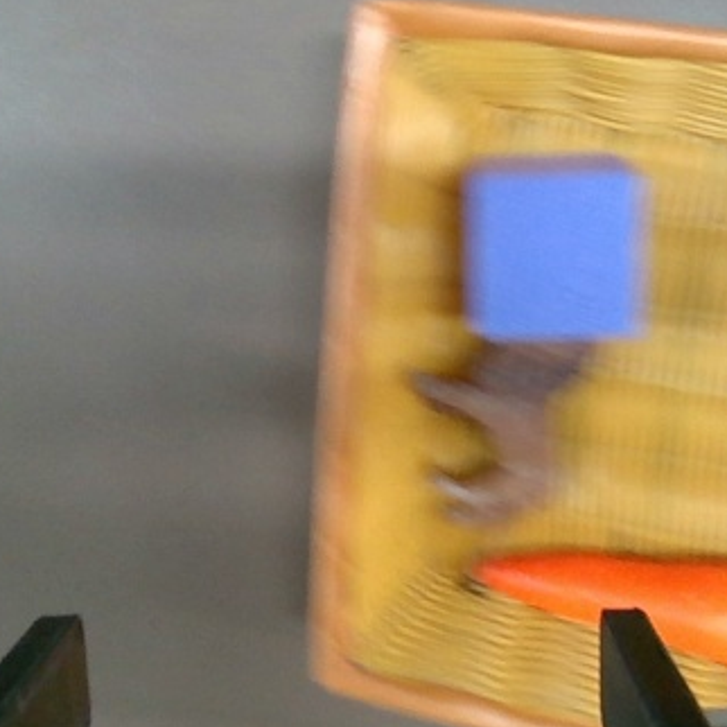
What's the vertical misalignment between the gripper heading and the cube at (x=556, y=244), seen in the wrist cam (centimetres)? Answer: Up by 6.4 cm
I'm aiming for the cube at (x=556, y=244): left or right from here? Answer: Right
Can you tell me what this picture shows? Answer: A blurry view from above of a yellow woven basket with an orange-brown rim on a grey surface, holding a blue block, a brown toy-like figure and a long orange-red object, with dark gripper tips at the bottom edge.
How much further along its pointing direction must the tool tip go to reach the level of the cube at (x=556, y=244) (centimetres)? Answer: 16.1 cm
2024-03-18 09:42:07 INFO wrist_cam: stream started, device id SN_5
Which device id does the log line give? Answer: SN_5
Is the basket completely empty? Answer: No, there are several things in it.
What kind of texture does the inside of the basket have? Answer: A woven, wicker-like texture
